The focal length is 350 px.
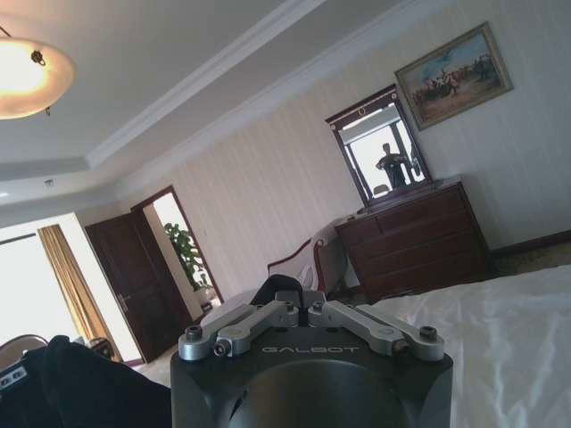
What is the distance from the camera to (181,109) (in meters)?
3.257

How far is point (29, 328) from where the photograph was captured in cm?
412.3

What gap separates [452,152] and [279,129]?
1.735 meters

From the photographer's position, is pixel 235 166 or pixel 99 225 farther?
pixel 99 225

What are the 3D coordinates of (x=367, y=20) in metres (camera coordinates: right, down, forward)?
(0.759, -1.748, 3.065)

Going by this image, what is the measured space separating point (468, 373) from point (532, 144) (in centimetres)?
262.9

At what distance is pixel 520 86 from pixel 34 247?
555.5cm

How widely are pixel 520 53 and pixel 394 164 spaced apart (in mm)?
1290

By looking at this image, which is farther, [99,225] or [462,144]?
[99,225]

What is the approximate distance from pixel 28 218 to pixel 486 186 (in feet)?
16.187

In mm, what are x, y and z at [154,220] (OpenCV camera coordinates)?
(-1900, 53, 5241)

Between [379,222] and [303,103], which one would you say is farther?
[303,103]

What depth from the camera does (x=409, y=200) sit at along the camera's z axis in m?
2.961

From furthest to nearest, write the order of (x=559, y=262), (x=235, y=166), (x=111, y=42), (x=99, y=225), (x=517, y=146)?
(x=99, y=225), (x=235, y=166), (x=517, y=146), (x=559, y=262), (x=111, y=42)

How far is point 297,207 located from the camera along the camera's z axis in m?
3.915

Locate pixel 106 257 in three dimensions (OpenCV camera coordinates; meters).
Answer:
(-2.282, 0.524, 4.542)

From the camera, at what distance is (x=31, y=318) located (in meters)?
4.194

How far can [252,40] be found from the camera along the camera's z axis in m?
2.666

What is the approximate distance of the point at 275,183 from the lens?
13.002ft

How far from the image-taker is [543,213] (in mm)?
2945

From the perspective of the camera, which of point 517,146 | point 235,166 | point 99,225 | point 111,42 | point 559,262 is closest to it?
point 111,42

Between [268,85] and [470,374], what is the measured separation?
10.703 feet

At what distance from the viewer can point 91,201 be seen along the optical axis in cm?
476.9
